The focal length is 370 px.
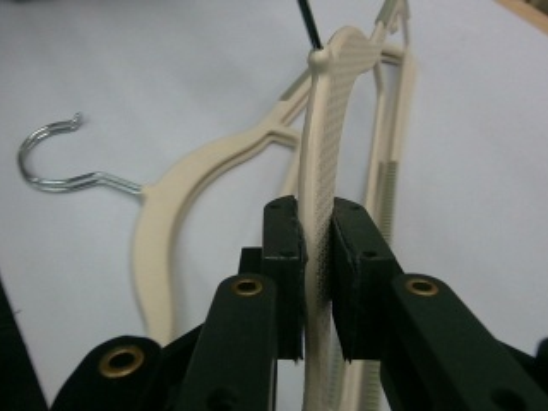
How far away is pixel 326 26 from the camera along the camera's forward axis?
0.323 m

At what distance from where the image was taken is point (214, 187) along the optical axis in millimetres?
214

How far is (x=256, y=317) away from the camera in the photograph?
62 millimetres

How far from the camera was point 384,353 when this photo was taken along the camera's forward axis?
7.4 centimetres

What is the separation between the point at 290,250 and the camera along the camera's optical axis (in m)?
0.077

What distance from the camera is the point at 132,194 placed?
20.4cm

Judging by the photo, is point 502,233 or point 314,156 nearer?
point 314,156

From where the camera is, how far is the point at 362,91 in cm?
28.0

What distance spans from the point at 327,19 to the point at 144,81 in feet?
0.574

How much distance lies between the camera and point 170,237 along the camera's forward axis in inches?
7.53

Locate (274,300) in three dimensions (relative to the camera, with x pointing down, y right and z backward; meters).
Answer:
(0.017, 0.000, -0.067)

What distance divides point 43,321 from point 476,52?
384 millimetres

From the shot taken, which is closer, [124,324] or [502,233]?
[124,324]

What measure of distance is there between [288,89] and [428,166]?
111 mm

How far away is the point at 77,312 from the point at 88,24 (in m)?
0.223

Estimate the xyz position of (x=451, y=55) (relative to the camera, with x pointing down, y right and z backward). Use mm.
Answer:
(-133, 157, -325)

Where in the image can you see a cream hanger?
[319, 206]

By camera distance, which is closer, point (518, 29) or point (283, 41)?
point (283, 41)
